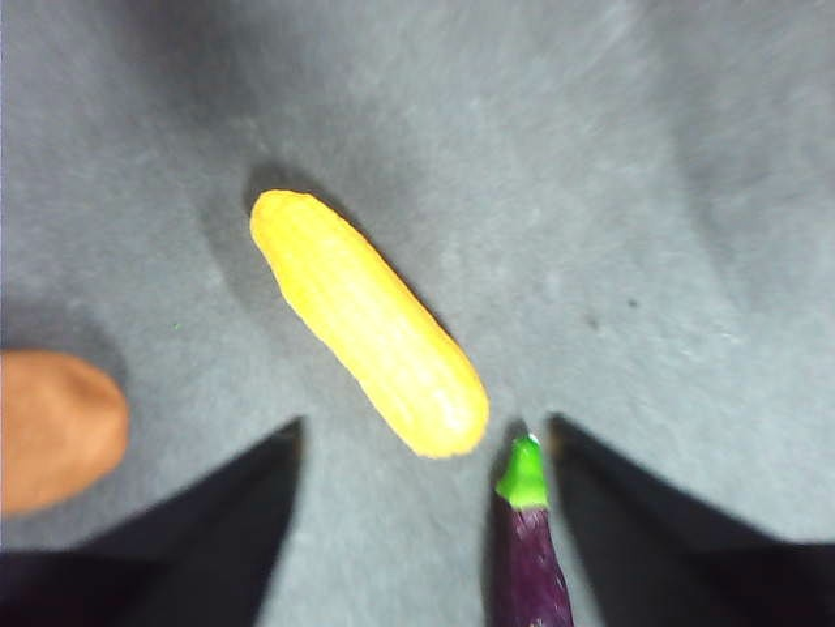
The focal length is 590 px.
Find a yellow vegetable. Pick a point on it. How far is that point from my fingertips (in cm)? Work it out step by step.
Where the fingertips would meet: at (426, 434), depth ≈ 13.3 cm
Yellow vegetable: at (415, 375), depth ≈ 23.9 cm
Forward = object depth - fingertip depth = 23.9 - 13.3 = 10.6 cm
Right of the fingertips ≈ -0.5 cm
Down from the fingertips ≈ -0.2 cm
Straight-line distance = √(forward² + right² + down²) = √(10.6² + (-0.5)² + (-0.2)²) = 10.6 cm
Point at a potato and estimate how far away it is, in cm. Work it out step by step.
Pixel: (65, 410)
Opposite edges: (64, 354), (64, 498)
Size in the image = 498 - 354 = 144 px
True size ≈ 5.2 cm
Depth = focal length × true size / size in the image = 590 × 5.2 / 144 = 21.3 cm
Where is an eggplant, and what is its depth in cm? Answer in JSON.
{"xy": [529, 581], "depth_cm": 25.9}
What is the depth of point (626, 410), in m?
0.304
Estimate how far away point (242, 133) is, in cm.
26.7
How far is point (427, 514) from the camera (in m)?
0.276
